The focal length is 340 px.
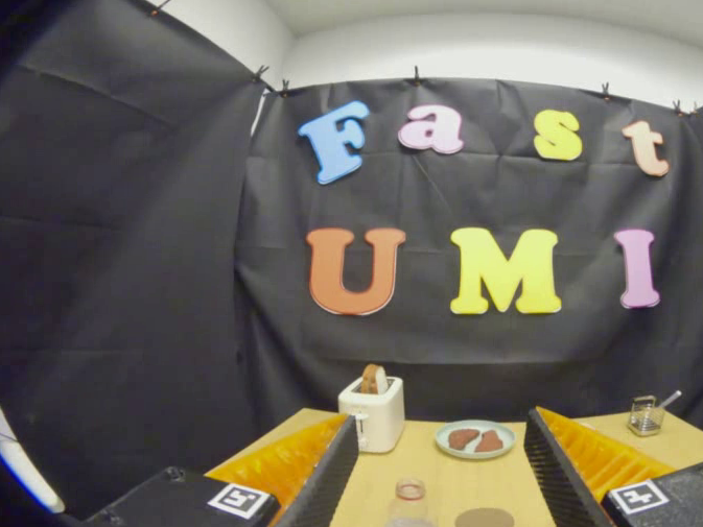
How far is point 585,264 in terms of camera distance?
0.904 m

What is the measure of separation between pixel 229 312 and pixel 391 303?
0.552 metres

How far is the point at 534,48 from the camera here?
1.146 m

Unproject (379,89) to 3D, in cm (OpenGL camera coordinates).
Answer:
(6.7, 82.1, -124.0)

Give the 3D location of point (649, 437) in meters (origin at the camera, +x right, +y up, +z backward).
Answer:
(0.691, -0.492, -0.484)

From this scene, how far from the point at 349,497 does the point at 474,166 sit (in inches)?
44.88

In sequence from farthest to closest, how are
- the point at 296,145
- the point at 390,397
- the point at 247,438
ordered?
1. the point at 296,145
2. the point at 247,438
3. the point at 390,397

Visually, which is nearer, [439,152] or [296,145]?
[439,152]

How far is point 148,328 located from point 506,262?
1.102 metres

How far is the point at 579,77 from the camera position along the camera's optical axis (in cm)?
106.0

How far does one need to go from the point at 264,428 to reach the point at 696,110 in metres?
2.429

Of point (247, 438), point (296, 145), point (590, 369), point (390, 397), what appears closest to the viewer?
point (390, 397)

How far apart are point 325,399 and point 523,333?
679mm

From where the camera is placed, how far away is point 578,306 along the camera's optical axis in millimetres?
879

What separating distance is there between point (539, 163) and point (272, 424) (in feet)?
4.644

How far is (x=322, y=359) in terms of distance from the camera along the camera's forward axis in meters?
1.057

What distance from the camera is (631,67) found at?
98.8 centimetres

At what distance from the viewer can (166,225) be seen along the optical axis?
0.941 metres

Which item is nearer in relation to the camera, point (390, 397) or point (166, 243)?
point (390, 397)

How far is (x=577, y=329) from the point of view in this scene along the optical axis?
864mm

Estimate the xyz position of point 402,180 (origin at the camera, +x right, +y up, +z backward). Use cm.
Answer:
(16.3, 32.8, -112.9)

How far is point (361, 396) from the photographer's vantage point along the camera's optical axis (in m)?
0.719
